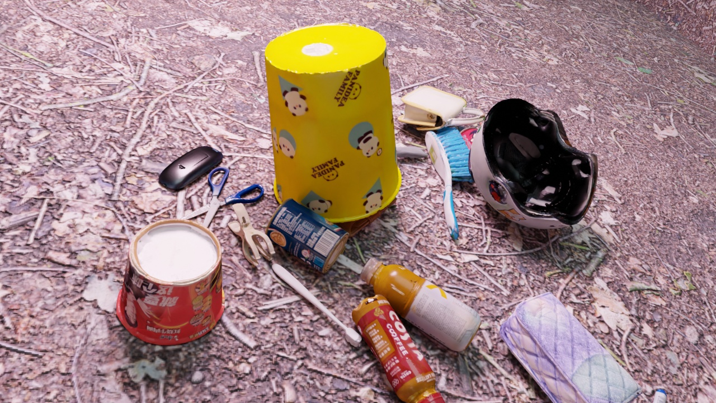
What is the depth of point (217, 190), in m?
0.847
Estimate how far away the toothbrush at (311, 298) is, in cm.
75.1
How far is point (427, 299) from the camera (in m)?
0.739
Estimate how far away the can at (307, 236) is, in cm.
80.2
